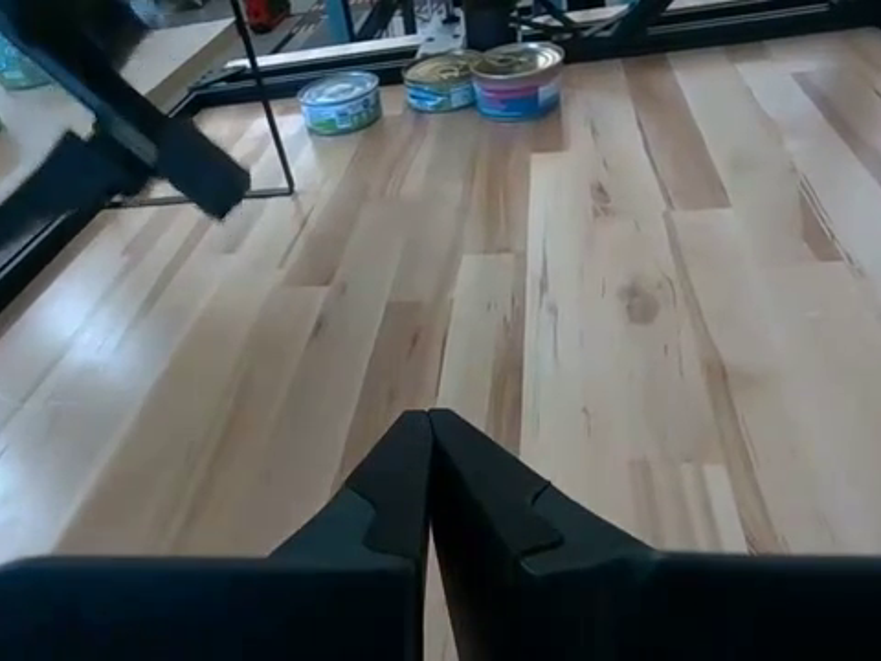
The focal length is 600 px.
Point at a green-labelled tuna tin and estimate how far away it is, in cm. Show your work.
Position in the image: (340, 100)
Edges: (303, 115), (377, 93)
Size in pixels = sqrt((377 - 303)^2 + (115 - 93)^2) = 77 px
Real size ≈ 7.9 cm
Distance from the camera = focal length * real size / size in pixels = 600 * 7.9 / 77 = 61.6 cm
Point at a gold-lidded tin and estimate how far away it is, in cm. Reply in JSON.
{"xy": [437, 79], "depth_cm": 58.8}
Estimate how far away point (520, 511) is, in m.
0.07
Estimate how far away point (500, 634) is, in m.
0.07
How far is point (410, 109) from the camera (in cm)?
62.4
